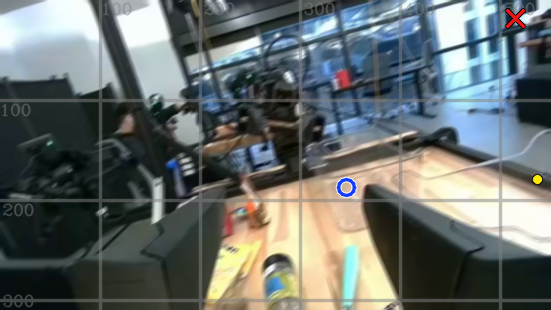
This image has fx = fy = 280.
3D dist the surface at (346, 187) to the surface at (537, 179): 0.313 m
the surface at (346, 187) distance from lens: 0.435 m
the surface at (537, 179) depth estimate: 0.448 m
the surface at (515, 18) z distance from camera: 3.852 m
